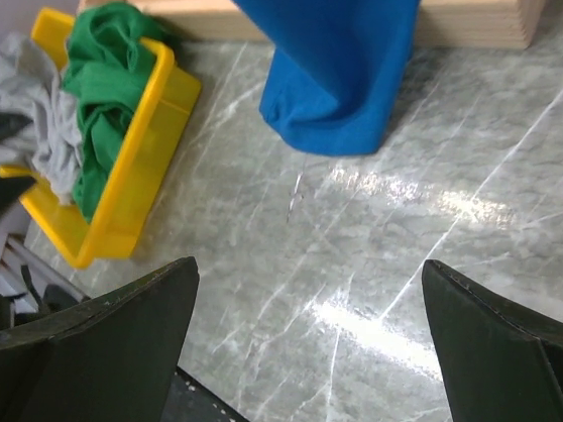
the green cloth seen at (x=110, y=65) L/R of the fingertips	Left.
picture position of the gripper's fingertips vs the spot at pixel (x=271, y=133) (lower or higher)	Lower.
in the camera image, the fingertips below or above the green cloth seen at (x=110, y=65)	Below.
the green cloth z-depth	41 cm.
